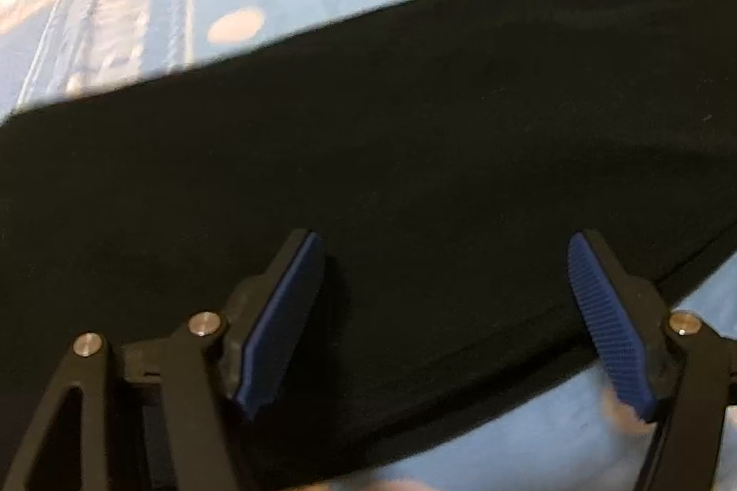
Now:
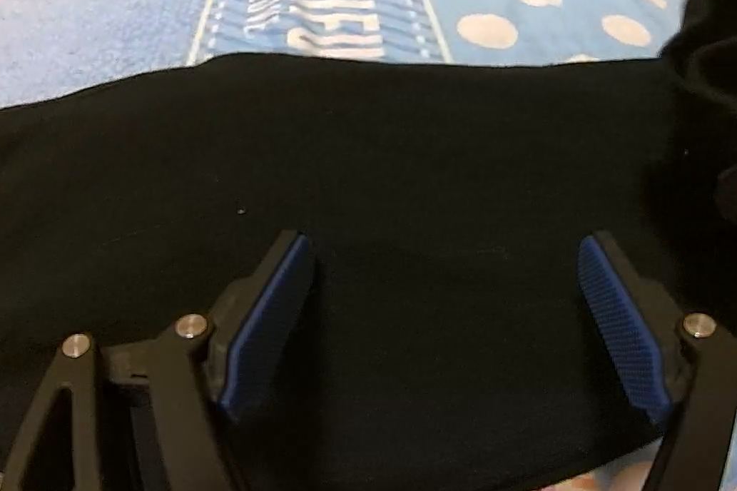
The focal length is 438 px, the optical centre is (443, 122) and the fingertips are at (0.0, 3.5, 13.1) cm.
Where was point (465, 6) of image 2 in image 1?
[224, 8]
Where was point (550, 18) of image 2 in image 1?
out of view
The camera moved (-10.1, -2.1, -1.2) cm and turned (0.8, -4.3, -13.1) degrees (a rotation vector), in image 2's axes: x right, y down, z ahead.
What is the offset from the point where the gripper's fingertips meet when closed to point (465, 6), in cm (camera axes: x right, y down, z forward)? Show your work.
Same point in image 1: (224, 8)
Lens distortion: too large to triangulate
Depth ≈ 23.8 cm
Right of the camera ≈ 1.2 cm
Down from the camera ≈ -6.5 cm
Offset = (right, down, depth) - fingertips = (1.2, -6.5, 23.8) - (0.0, 3.5, 13.1) = (1.2, -10.0, 10.7) cm
Would closing now pinch that exact spot? no
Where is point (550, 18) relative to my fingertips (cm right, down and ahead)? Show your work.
Same point in image 1: out of view, so can't triangulate
Depth ≈ 24.1 cm
Right of the camera ≈ 6.1 cm
Down from the camera ≈ -6.0 cm
Offset = (right, down, depth) - fingertips = (6.1, -6.0, 24.1) - (0.0, 3.5, 13.1) = (6.1, -9.5, 11.0) cm
Would closing now pinch that exact spot? no
